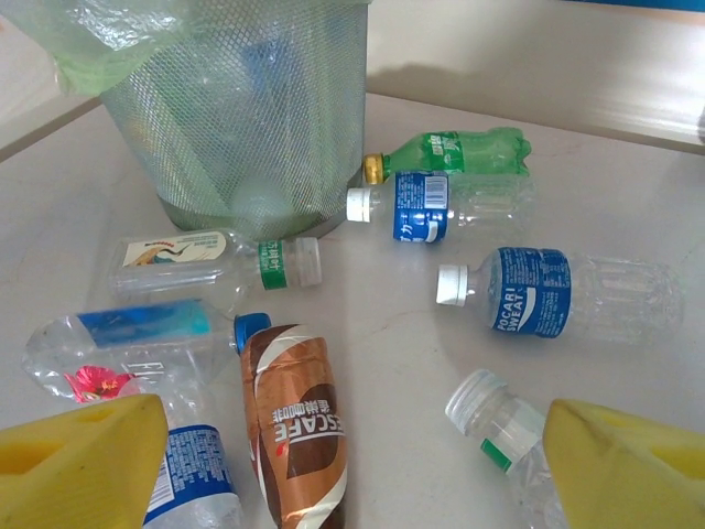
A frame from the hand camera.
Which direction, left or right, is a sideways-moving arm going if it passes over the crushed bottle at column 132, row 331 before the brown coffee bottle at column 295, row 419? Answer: Right
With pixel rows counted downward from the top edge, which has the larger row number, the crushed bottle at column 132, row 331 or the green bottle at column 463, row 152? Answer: The crushed bottle
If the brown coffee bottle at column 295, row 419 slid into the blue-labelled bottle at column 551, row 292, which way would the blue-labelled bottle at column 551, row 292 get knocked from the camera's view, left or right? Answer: Right
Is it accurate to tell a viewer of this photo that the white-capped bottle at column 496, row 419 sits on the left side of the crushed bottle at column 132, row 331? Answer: No
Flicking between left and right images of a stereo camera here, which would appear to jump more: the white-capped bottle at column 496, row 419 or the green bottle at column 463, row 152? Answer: The white-capped bottle
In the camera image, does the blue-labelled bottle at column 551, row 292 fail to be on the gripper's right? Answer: No
